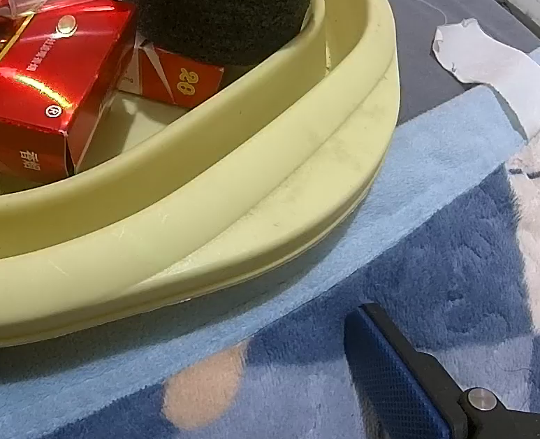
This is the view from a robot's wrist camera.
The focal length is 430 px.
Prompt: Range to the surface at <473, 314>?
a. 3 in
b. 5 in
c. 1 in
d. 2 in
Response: b

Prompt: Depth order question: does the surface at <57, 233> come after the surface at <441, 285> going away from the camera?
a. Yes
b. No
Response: b

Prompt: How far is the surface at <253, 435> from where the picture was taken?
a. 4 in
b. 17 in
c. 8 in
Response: a

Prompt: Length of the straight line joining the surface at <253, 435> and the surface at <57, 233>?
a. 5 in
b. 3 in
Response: b

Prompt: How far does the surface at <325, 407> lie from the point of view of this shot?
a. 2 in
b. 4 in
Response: b

